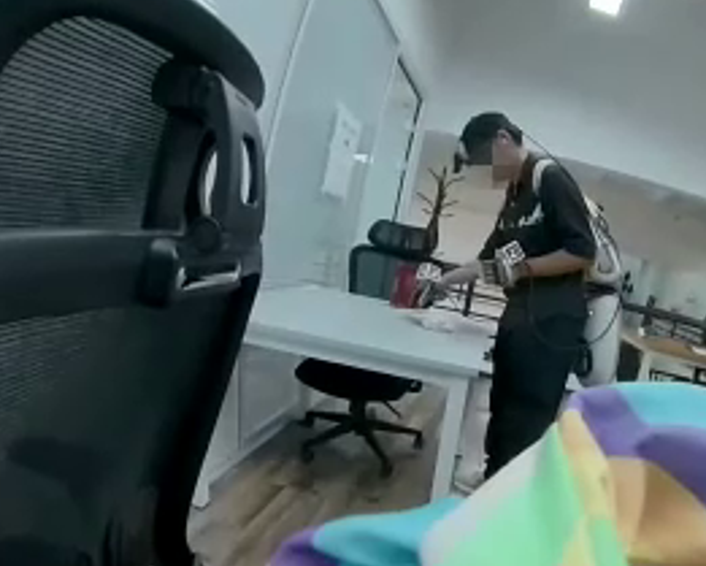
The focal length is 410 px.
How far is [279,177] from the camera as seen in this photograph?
1811 millimetres

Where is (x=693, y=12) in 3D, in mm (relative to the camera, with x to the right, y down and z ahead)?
(2512, -2491, 2420)

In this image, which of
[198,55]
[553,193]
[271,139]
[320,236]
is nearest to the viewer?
[198,55]

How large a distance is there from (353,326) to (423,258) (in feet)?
2.828

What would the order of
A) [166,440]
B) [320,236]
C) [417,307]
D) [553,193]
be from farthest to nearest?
[320,236] > [417,307] > [553,193] > [166,440]

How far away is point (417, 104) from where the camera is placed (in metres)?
3.282

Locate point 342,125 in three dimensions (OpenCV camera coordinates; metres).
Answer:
(-0.083, -0.804, 2.196)

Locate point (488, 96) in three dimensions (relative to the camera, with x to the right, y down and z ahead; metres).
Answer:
(1.052, -1.656, 3.379)

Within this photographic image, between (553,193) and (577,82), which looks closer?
(553,193)

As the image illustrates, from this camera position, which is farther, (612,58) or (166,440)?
(612,58)

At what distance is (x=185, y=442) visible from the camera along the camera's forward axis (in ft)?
1.671

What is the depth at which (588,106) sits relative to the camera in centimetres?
306.4

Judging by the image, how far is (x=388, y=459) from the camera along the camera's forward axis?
1.745 m

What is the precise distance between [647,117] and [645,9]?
98.2cm

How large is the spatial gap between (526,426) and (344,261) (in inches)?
63.45

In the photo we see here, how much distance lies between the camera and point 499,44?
10.848 feet

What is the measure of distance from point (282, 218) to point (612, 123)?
9.452ft

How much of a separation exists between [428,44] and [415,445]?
9.408ft

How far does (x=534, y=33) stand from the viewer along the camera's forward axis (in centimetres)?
318.1

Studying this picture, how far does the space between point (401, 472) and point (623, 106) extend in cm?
339.5

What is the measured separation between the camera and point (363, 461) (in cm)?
183.9

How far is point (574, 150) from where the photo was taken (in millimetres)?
3140

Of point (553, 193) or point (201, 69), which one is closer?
point (201, 69)
